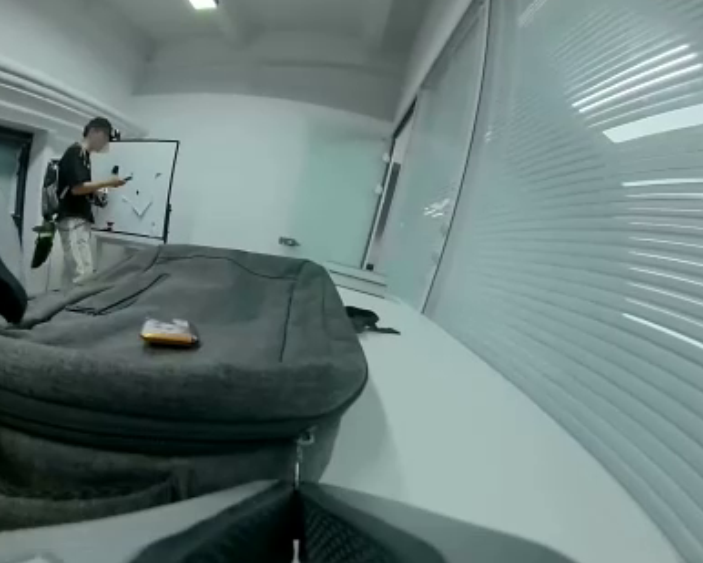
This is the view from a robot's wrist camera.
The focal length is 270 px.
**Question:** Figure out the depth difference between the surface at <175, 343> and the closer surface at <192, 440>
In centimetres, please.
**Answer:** 10.3 cm.

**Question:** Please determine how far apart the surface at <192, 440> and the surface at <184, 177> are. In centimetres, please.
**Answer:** 357.4 cm.

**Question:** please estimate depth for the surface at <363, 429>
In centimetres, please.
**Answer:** 20.2 cm.

